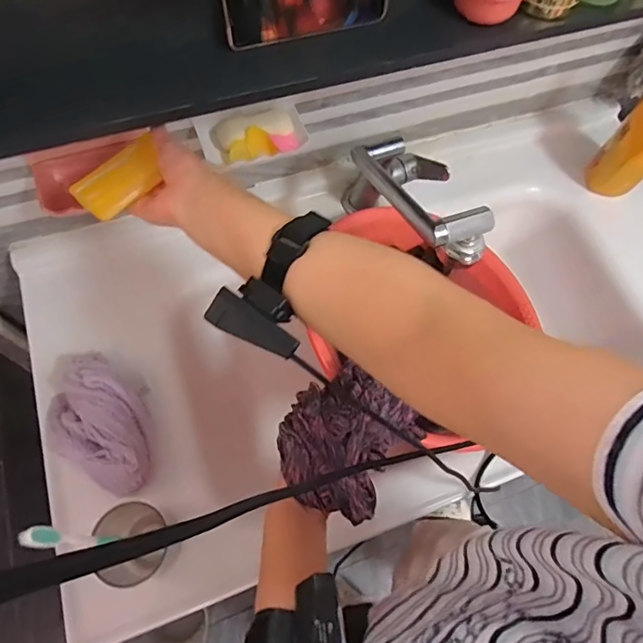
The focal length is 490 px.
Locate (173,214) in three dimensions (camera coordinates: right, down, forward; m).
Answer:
(-0.127, -0.092, 0.412)

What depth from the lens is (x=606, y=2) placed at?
549 millimetres

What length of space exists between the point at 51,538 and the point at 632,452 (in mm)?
445

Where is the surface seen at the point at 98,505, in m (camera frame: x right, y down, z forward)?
(-0.272, 0.222, 0.596)

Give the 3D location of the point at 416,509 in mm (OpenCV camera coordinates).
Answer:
(111, 222, 601)

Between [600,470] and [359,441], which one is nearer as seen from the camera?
[600,470]

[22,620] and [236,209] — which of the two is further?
[22,620]

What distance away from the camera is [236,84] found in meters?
0.628

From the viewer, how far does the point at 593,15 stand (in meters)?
0.561

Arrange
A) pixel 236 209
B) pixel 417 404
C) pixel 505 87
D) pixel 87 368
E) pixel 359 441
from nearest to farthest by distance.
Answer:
pixel 417 404, pixel 236 209, pixel 359 441, pixel 87 368, pixel 505 87

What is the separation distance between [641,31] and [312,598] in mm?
891

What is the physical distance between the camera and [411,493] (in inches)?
23.68

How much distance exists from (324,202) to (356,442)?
0.409 metres

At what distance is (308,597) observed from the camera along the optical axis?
0.387 metres

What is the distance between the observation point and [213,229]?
388 millimetres

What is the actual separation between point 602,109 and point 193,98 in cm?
71.6

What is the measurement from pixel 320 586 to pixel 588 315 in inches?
26.40

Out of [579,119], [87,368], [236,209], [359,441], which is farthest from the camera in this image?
[579,119]

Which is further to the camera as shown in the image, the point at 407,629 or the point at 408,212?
the point at 408,212

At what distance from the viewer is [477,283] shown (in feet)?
2.640

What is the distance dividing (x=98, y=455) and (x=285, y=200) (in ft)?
1.438

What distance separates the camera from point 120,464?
21.11 inches

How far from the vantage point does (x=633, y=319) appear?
787mm
